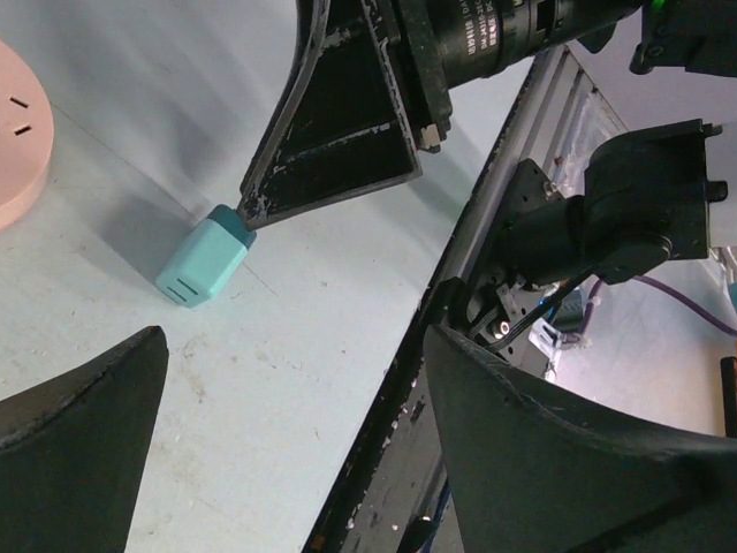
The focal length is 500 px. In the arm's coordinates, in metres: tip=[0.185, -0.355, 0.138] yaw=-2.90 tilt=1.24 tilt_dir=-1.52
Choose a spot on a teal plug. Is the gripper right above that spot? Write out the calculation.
Teal plug: pixel (206, 259)
Spot straight below the gripper: (171, 378)
Offset right in the image ~ 0.001 m
Offset up in the image ~ 0.052 m
Image right, in the arm's axes = (cos(yaw), sin(yaw)) = (cos(-2.90), sin(-2.90)) = (-0.971, -0.239)
Image up, in the arm's axes = (-sin(yaw), cos(yaw)) = (0.239, -0.971)
Move = offset right * image right + offset up * image up = 0.001 * (-0.971, -0.239) + 0.052 * (0.239, -0.971) = (0.011, -0.051) m
Target = tip + move = (0.185, -0.355) + (0.011, -0.051) = (0.196, -0.406) m
Distance to move = sqrt(0.011**2 + (-0.051)**2) = 0.052 m
Lined up (within 0.02 m)? 0.052 >= 0.02, so no
